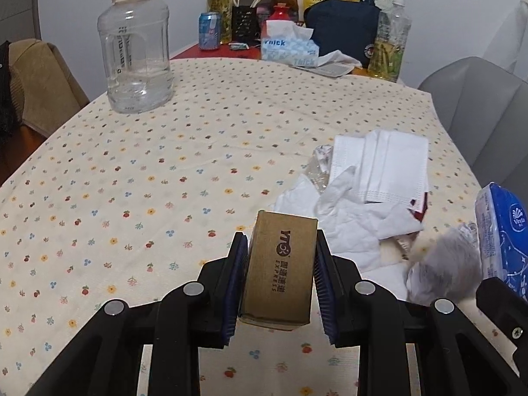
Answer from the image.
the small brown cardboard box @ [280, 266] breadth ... 2.6 cm
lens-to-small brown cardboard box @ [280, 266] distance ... 9.8 cm
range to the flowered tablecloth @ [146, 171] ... 27.9 cm
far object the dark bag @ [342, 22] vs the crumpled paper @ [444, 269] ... the dark bag
